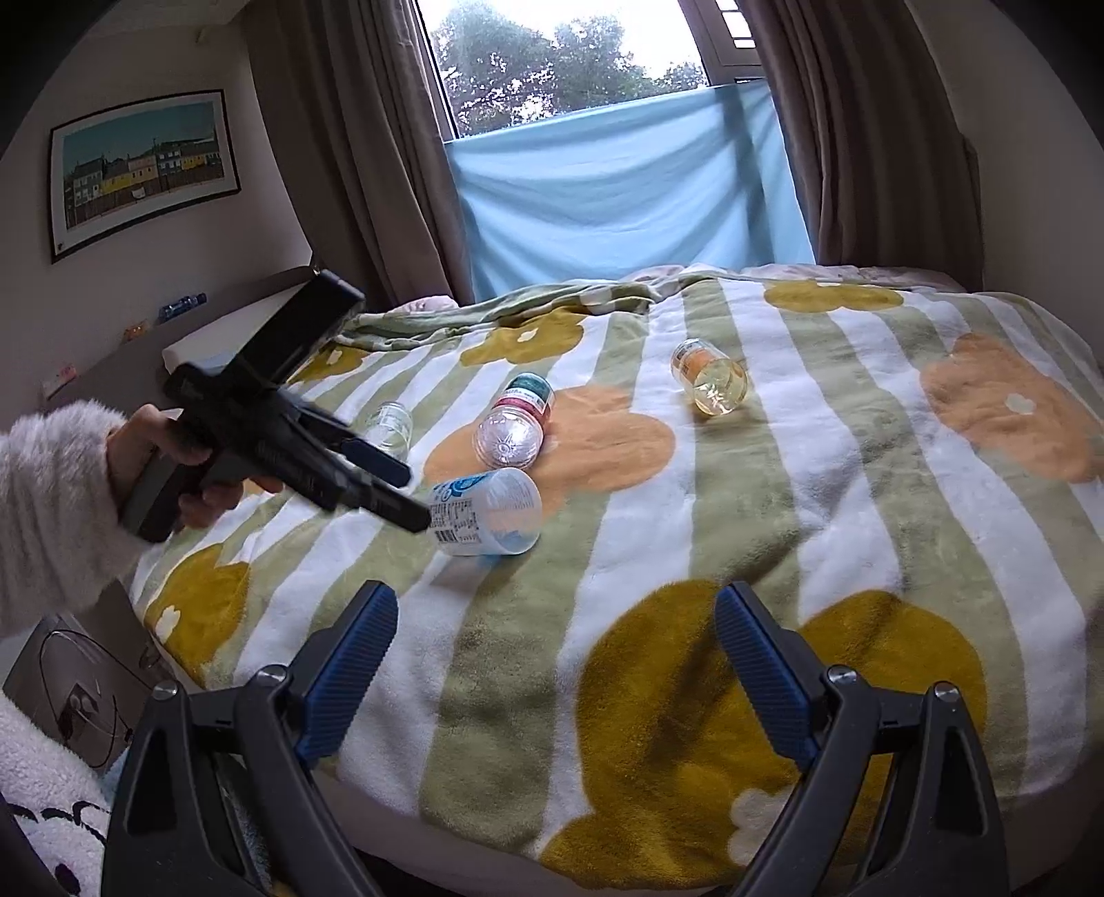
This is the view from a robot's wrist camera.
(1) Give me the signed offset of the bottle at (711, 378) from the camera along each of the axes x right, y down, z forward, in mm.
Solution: (151, -89, 380)
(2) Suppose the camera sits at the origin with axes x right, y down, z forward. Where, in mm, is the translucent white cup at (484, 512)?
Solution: (-43, 25, 262)
